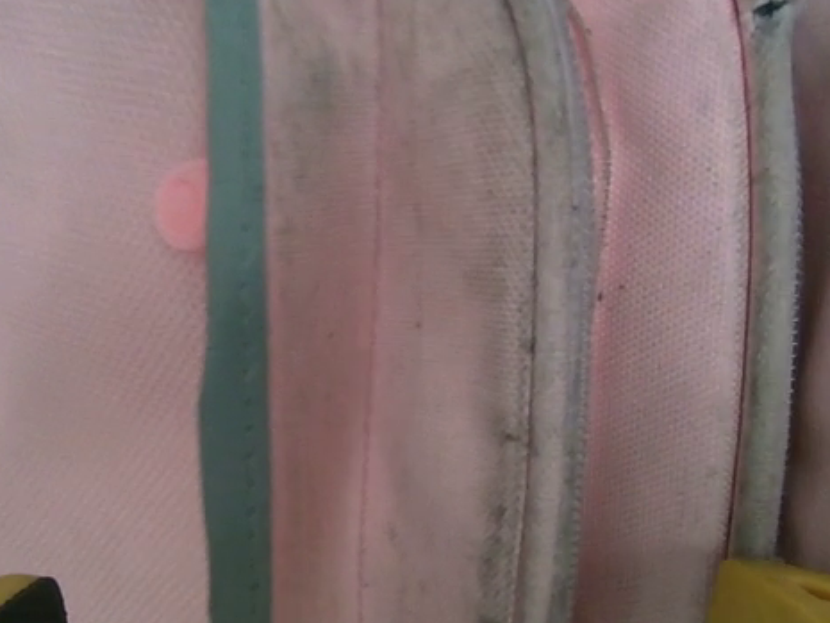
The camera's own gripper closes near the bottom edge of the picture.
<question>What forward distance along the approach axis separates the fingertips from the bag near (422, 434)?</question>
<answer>1.8 centimeters</answer>
